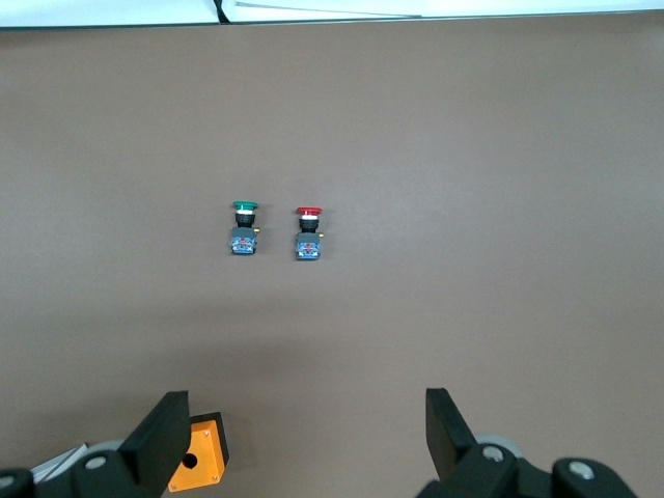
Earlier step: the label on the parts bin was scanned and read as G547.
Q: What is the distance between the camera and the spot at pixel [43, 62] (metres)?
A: approximately 0.606 m
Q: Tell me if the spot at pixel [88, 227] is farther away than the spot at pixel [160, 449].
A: yes
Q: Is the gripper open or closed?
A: The gripper is open, with a wide gap between its two sides.
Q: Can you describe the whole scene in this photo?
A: Two small push-button switches, one with a green cap and one with a red cap, lie side by side on a plain greyish-brown surface. Black gripper parts reach in from the bottom left and bottom right, with an orange block-like piece next to the left one. A bright white strip runs along the top edge.
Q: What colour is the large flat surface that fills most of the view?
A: It is a plain greyish-brown.
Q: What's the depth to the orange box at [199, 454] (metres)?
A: approximately 0.563 m
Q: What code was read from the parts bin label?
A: G547
